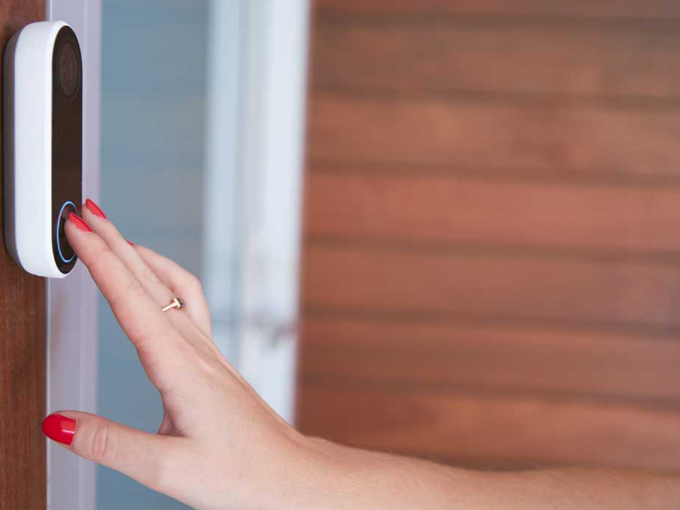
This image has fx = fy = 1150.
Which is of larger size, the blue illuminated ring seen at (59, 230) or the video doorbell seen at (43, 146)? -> The video doorbell
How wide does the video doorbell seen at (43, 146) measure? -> 37 millimetres
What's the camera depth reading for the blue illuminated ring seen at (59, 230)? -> 587 millimetres
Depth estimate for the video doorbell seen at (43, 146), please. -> 562 millimetres
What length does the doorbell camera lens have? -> 29 millimetres
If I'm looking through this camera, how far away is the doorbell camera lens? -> 589 millimetres
